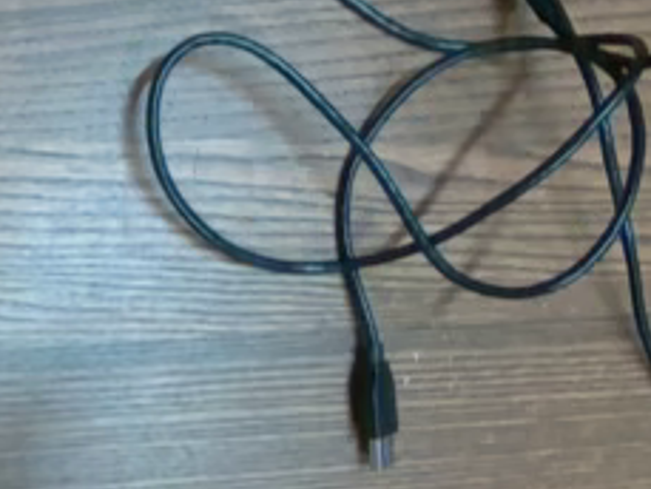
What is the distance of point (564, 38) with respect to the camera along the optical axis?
0.40 meters

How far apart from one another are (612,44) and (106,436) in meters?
0.26

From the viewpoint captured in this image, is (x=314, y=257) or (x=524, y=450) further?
(x=524, y=450)

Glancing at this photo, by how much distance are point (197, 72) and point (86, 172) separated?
0.06 m

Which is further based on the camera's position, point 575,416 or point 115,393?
point 575,416

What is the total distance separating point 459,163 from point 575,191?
0.06 metres

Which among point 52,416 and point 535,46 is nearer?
point 52,416

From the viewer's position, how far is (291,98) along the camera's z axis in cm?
36.2

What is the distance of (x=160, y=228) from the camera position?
1.102 feet

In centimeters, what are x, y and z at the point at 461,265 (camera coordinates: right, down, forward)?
(5.4, 0.9, 38.9)

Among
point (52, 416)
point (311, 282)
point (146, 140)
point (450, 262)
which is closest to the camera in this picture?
point (52, 416)

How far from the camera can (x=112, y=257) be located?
328mm

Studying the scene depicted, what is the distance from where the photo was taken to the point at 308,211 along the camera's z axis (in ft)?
1.18

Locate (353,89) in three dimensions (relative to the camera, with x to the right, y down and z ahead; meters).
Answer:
(0.010, -0.061, 0.373)

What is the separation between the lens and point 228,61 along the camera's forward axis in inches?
13.86

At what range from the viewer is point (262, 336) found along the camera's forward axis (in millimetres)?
350

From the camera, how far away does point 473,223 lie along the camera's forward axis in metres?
0.39

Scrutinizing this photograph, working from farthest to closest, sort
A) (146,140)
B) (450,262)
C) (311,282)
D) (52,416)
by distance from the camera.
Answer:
(450,262) > (311,282) > (146,140) > (52,416)

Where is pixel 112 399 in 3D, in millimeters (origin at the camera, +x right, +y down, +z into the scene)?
(-77, 56, 324)

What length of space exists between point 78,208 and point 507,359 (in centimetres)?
18.7

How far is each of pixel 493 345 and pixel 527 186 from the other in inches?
2.62

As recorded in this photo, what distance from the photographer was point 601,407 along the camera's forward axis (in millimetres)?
411

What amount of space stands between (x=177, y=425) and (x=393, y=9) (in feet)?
0.61
